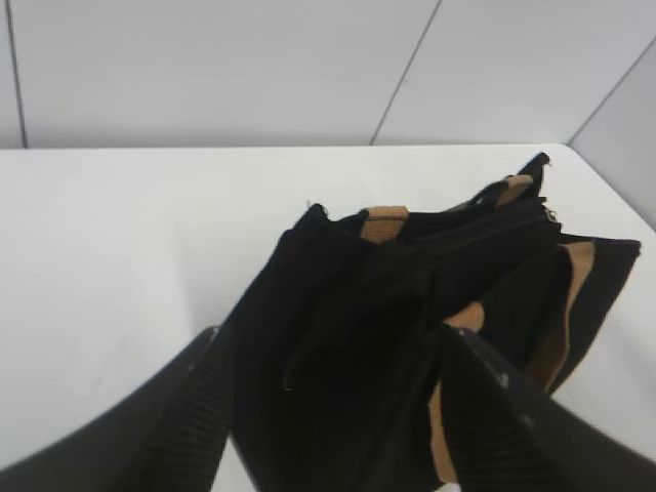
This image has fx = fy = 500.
Please compute the straight-line distance between the zipper at (492,224) and pixel (292,236). [cm] Answer: around 11.0 cm
Please compute the straight-line distance between pixel (80,447) and pixel (167,415). [cm] Answer: around 1.3 cm
Please compute the straight-line distance between pixel (250,176) and pixel (601,114). [cm] Answer: around 57.0 cm
Please compute the straight-line distance between pixel (353,32) and pixel (580,60). [cm] Answer: around 34.7 cm
Please tell me the depth of the zipper at (492,224) as seen from the camera. [cm] Answer: around 27.5 cm
Report the depth value at pixel (601,114). [cm] Answer: around 77.4 cm
